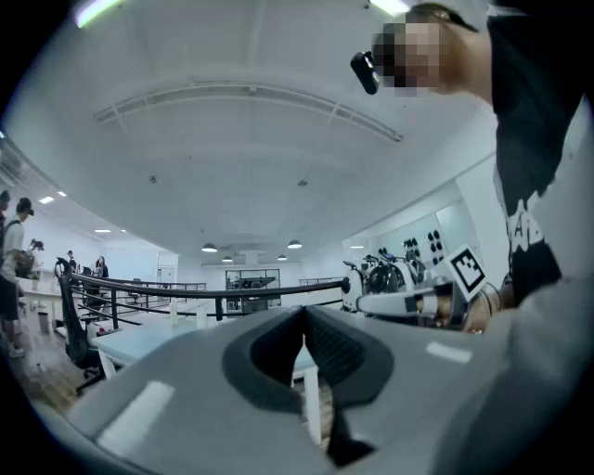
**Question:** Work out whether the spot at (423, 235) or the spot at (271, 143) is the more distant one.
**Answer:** The spot at (423, 235)

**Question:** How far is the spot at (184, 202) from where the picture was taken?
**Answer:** 3.69 m

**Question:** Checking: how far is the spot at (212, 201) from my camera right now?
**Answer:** 3.98 m

